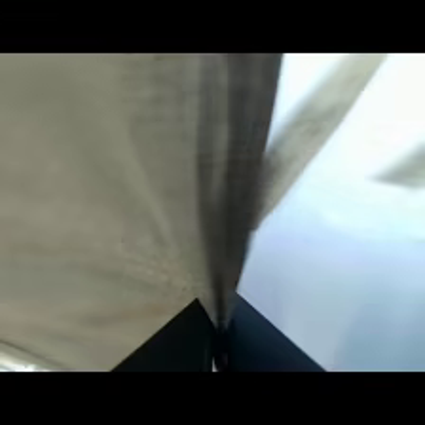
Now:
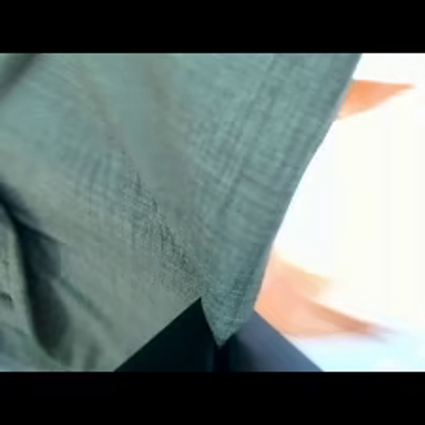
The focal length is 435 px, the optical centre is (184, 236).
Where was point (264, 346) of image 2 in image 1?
on the gripper
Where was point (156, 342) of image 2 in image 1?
on the gripper
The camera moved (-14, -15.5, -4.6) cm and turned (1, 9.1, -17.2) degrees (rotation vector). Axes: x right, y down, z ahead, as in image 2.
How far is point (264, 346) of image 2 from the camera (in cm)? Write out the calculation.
Match in image 1: it moves with the camera, so can't triangulate
Estimated depth ≈ 11.5 cm
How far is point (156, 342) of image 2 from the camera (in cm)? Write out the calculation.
Match in image 1: it moves with the camera, so can't triangulate
Estimated depth ≈ 11.9 cm
